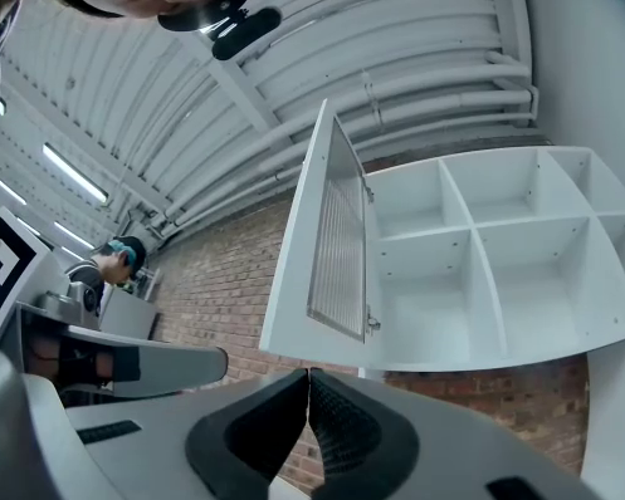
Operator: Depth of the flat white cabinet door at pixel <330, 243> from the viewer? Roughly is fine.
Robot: about 29 centimetres
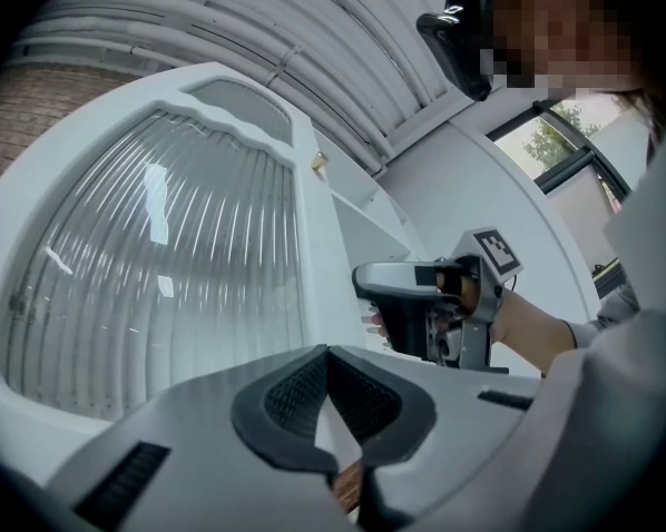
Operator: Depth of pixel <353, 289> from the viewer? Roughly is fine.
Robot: about 17 centimetres
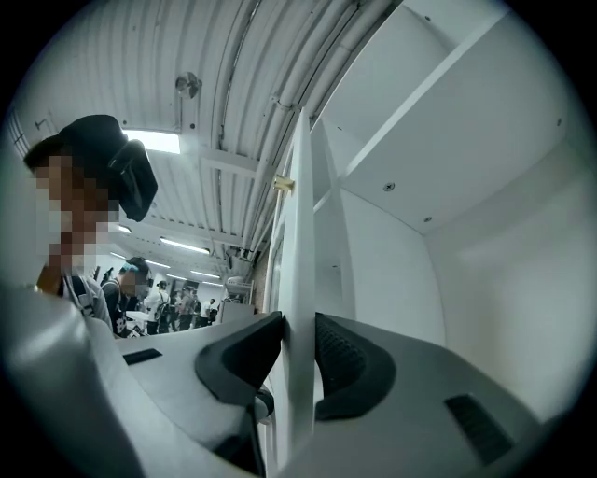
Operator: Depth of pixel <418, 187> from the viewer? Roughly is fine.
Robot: about 14 centimetres
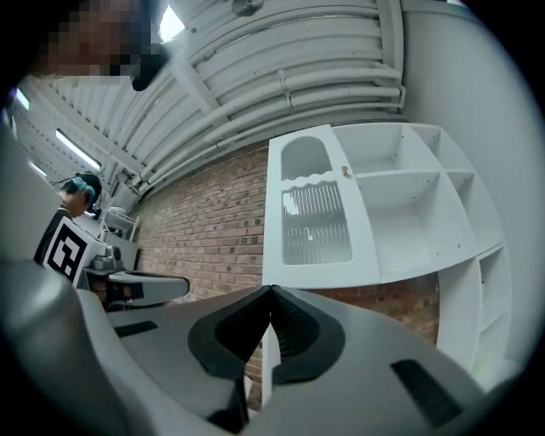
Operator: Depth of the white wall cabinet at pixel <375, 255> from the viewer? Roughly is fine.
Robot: about 26 centimetres
